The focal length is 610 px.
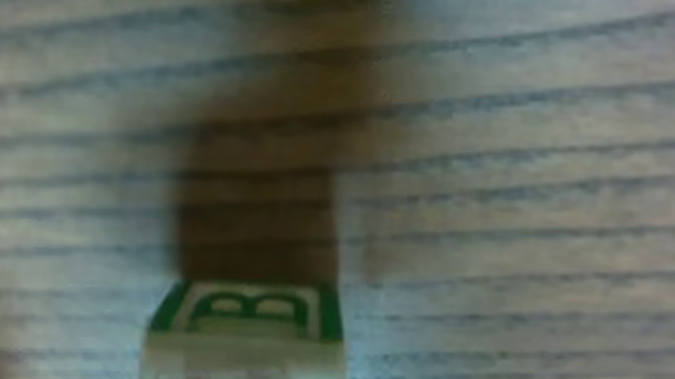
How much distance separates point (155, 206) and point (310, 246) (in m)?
0.029

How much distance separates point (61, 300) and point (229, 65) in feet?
0.188

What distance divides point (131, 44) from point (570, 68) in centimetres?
7.2

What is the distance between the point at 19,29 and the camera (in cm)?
9.6

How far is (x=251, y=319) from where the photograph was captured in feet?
0.306

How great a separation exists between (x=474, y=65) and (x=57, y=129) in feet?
0.235

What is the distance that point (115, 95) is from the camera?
101 mm

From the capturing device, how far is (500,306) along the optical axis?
0.118m

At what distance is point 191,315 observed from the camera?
93 millimetres

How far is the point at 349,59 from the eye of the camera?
0.331ft

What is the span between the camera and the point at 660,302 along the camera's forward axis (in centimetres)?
11.9

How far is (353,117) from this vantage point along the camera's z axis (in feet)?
0.342

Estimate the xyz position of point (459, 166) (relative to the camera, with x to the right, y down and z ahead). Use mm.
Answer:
(20, -4, 108)

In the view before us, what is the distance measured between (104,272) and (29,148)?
2.7 cm

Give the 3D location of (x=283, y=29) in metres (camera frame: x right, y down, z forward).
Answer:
(-0.009, -0.026, 0.099)

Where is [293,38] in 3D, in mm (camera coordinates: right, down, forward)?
(-7, -24, 99)

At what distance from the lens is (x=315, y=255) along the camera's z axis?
11.3cm

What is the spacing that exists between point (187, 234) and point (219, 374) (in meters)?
0.034
